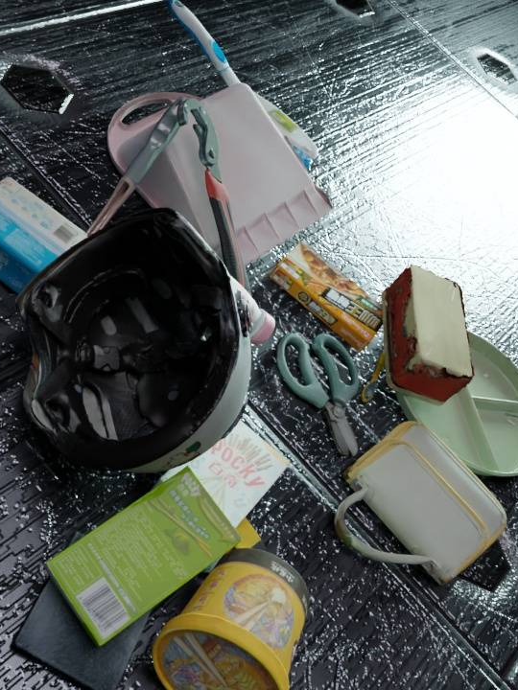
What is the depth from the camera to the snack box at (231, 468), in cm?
88.2
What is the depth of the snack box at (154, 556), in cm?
77.5
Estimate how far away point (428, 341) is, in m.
1.050
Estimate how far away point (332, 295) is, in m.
1.124
